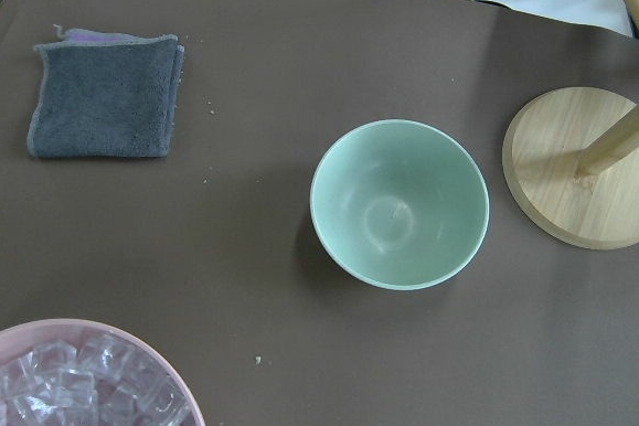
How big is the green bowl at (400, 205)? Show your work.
Physical span ≈ 13.3 cm
Edge pixels: (310, 204), (488, 204)
Apparent span = 488 − 310 = 178 px
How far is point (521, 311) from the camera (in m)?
0.41
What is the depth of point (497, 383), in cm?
39.4
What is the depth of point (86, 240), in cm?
43.4
